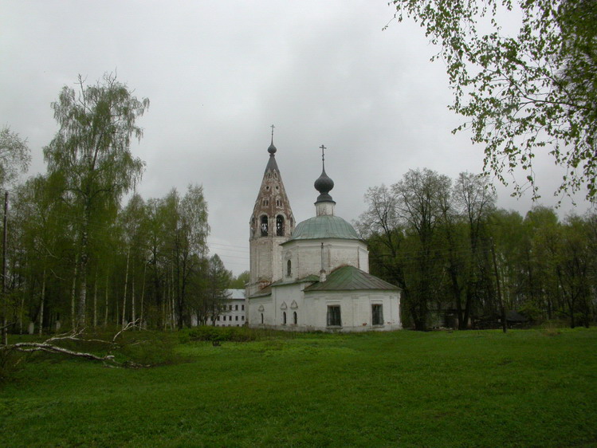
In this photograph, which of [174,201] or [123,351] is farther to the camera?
[174,201]

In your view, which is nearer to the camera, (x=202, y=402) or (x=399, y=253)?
(x=202, y=402)

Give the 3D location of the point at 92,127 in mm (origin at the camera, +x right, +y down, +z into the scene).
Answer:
(-9296, -4326, 19039)

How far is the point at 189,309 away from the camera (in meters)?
40.1

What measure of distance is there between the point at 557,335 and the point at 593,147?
14621 millimetres

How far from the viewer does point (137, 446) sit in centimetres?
560

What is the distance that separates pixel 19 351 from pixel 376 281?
64.3ft

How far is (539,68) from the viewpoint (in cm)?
716

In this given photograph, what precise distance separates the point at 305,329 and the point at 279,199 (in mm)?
15186

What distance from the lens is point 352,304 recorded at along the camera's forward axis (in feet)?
83.6

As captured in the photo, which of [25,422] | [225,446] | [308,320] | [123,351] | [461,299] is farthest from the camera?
[461,299]

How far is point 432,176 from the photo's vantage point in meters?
30.2

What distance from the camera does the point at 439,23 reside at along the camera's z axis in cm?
728

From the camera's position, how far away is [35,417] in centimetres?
689

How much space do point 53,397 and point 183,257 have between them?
21.9m

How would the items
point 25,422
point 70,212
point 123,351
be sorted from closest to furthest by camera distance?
point 25,422 → point 123,351 → point 70,212

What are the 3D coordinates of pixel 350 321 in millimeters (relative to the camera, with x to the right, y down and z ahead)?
(3106, 5848, 25331)

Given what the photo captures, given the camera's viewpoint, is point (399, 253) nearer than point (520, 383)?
No

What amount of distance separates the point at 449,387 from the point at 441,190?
2362cm

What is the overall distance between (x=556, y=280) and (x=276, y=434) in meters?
32.1

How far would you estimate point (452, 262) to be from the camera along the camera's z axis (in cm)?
2874

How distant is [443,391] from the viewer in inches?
306

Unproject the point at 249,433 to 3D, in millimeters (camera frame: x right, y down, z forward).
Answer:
(-686, 2955, 5972)
